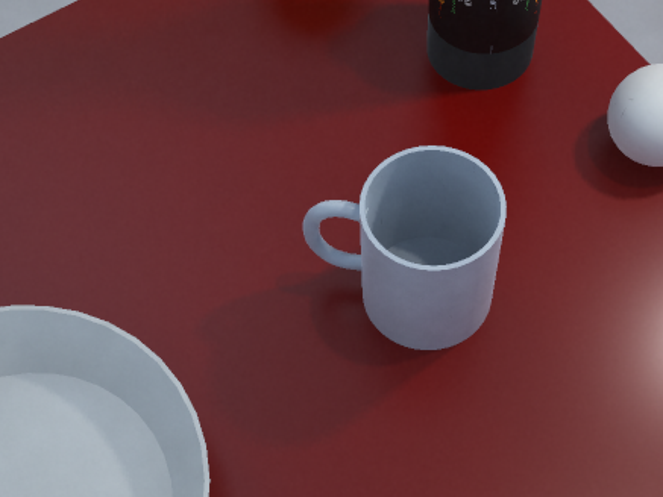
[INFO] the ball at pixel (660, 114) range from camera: 76 cm.
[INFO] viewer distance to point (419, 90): 85 cm.
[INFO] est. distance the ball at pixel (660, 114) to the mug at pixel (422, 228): 17 cm.
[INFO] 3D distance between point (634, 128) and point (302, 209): 22 cm.
